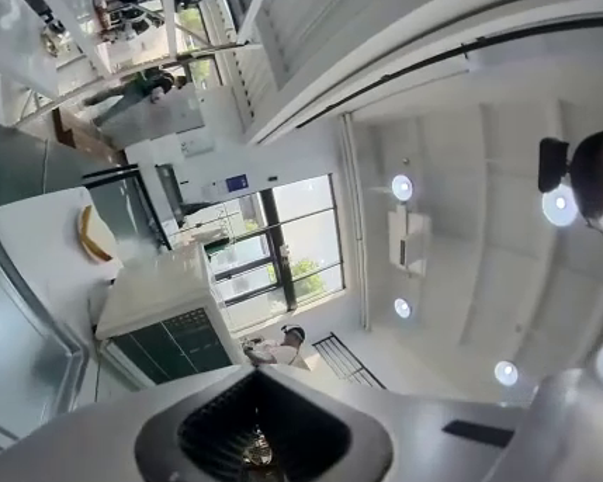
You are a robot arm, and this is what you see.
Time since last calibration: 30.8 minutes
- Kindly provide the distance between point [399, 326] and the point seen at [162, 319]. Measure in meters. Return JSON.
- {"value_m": 6.90}
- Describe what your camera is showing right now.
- The view is tipped sideways and shows a bright white room with people, windows, round ceiling lights and pale furniture, with part of a gripper in the foreground.
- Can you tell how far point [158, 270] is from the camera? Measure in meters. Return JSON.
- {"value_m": 0.44}
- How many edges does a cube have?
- A cube has 12 edges.
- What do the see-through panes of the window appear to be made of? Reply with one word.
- Glass
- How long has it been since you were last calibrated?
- It has been 30.8 minutes since my last calibration.
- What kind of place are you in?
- A bright indoor workspace
